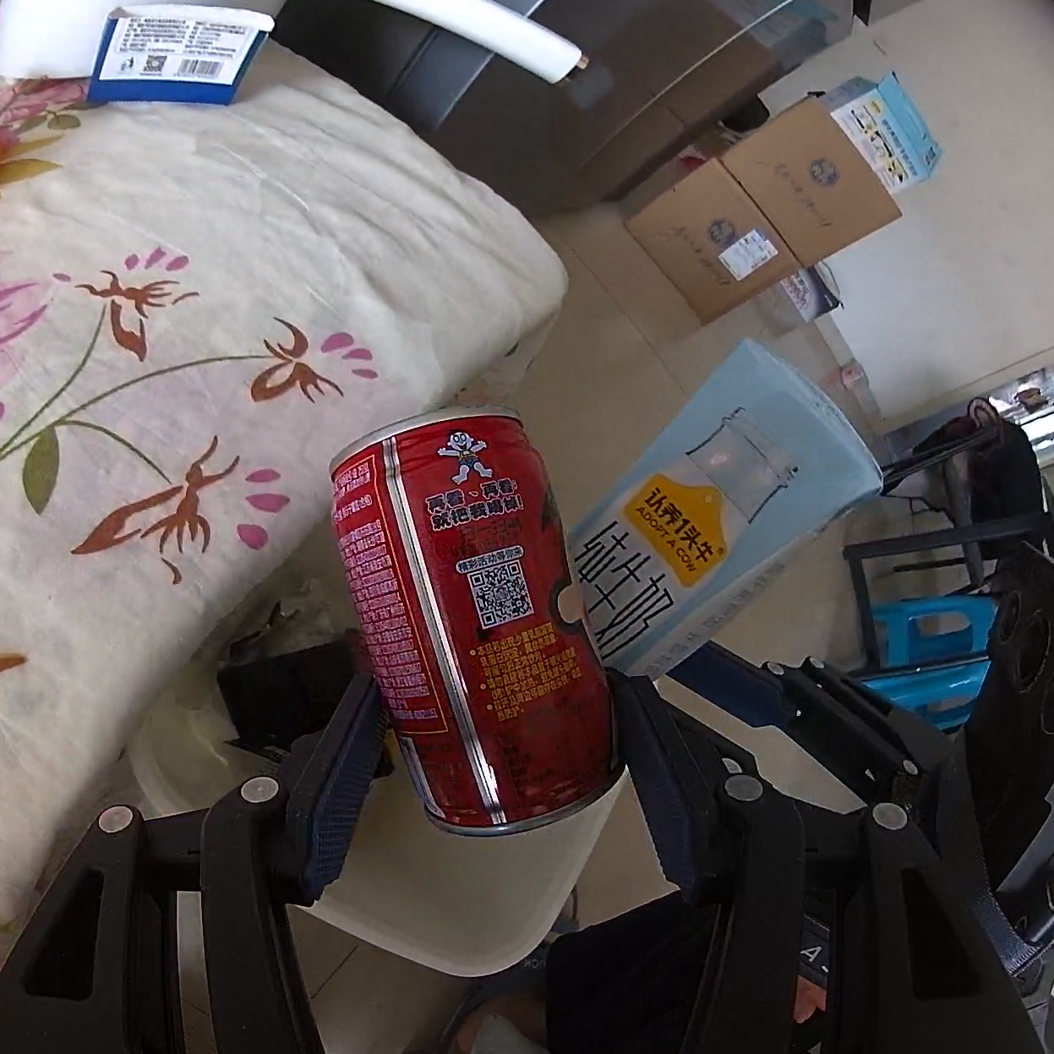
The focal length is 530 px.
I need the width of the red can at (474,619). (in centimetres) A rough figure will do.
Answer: Roughly 4 centimetres.
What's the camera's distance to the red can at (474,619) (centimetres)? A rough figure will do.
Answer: Roughly 9 centimetres.
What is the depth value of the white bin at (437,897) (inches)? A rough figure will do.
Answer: Roughly 8 inches.
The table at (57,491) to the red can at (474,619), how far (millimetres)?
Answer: Roughly 130 millimetres.
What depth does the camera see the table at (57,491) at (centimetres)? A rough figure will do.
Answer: Roughly 11 centimetres.
